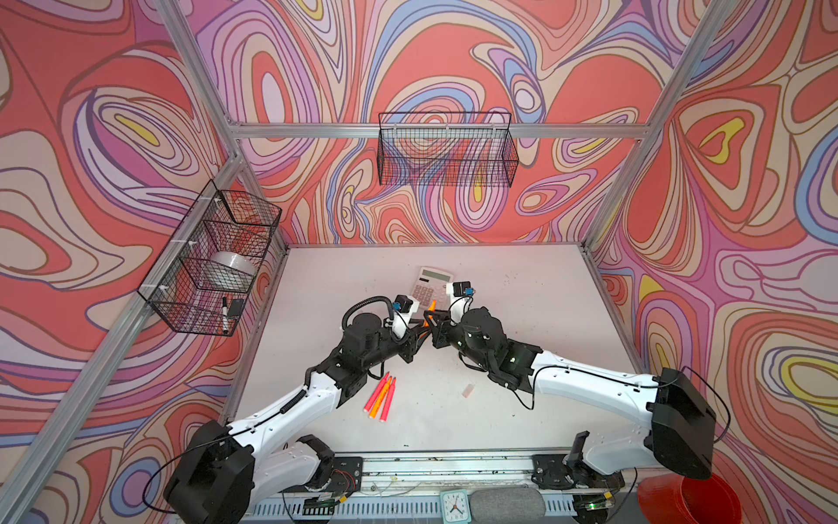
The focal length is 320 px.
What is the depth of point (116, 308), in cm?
59.3
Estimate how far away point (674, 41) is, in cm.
78.9
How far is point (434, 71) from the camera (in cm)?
84.1
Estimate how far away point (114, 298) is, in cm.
58.4
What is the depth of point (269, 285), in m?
1.167
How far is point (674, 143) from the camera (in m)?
0.862
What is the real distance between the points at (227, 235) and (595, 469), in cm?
95.9
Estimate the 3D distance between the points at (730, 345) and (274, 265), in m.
1.355
